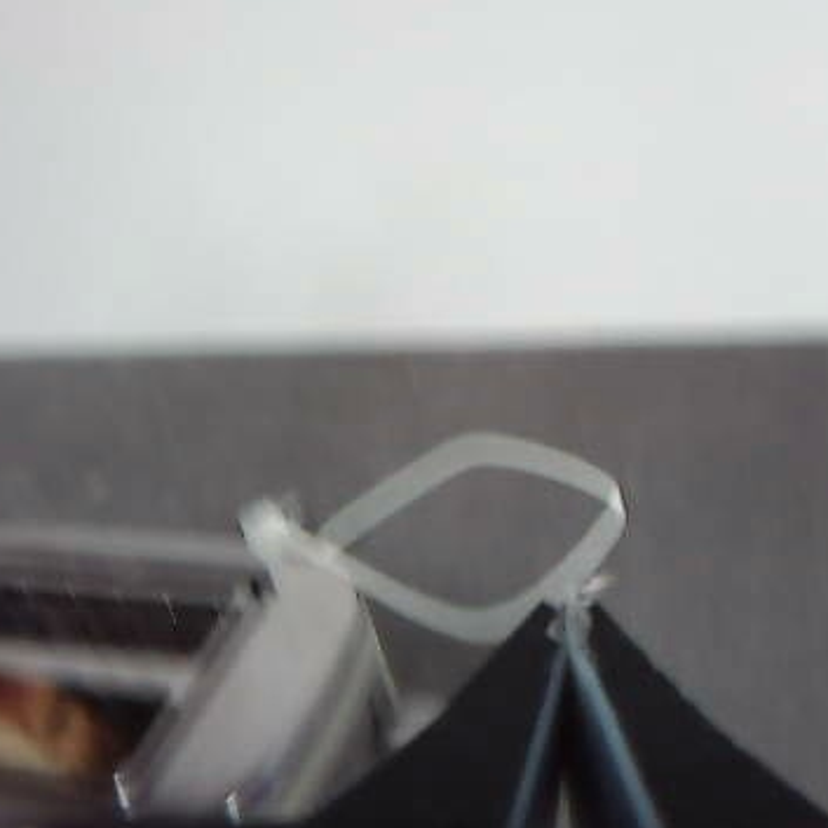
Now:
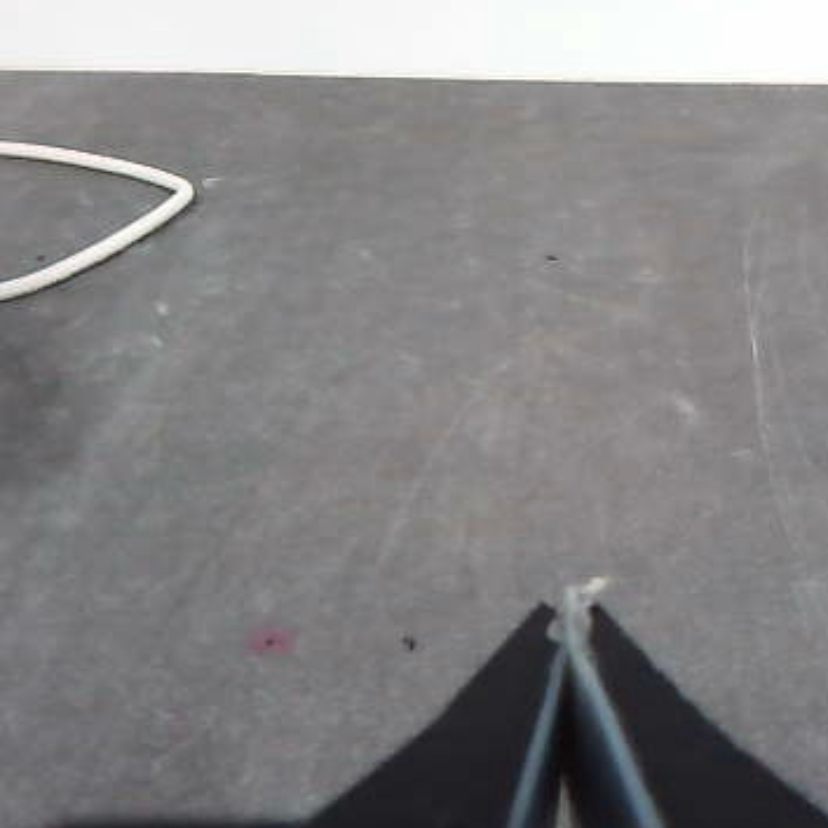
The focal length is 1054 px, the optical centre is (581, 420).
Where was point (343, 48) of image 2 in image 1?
[737, 315]
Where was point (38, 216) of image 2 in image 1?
[541, 531]
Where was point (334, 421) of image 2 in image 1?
hidden
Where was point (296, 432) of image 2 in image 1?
hidden
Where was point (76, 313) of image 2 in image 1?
hidden
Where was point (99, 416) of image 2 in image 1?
hidden
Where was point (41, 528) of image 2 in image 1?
out of view
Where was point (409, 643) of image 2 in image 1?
out of view
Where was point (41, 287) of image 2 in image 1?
hidden
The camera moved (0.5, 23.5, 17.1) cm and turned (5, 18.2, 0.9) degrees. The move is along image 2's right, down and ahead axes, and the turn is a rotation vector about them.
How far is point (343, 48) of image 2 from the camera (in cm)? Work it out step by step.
In image 1: (737, 315)
Lens distortion: small
With the camera's turn undone = (737, 315) rotated by (-5, -18.2, -0.9) degrees = (398, 408)
Parallax in y = 408 − 48 = 360 px
Pixels from centre = 408 − 420 = -12 px
Depth = (focal length × move down − pixels from centre × move ahead) / parallax = (1054 × 23.5 − (-12) × 17.1) / 360 = (24769 − (-205.2)) / 360 = 24974.2 / 360 = 69.4 cm
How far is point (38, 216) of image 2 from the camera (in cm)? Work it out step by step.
In image 1: (541, 531)
Lens distortion: small
With the camera's turn undone = (541, 531) rotated by (-5, -18.2, -0.9) degrees = (189, 640)
Parallax in y = 640 − 216 = 424 px
Pixels from centre = 640 − 420 = 220 px
Depth = (focal length × move down − pixels from centre × move ahead) / parallax = (1054 × 23.5 − 220 × 17.1) / 424 = (24769 − 3762) / 424 = 21007 / 424 = 49.5 cm
